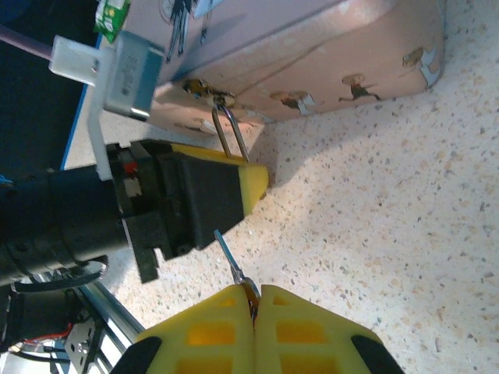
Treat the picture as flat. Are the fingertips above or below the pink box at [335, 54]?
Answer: The fingertips appear below the pink box at [335, 54] in the picture.
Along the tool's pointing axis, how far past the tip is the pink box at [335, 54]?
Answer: Approx. 0.090 m.
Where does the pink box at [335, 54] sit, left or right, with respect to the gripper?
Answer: Going by the photo, right.
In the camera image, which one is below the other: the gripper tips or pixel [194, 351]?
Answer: In the camera image, pixel [194, 351] is below the gripper tips.
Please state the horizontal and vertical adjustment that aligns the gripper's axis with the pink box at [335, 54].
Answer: The gripper should go 0.039 m to the right and 0.066 m up.
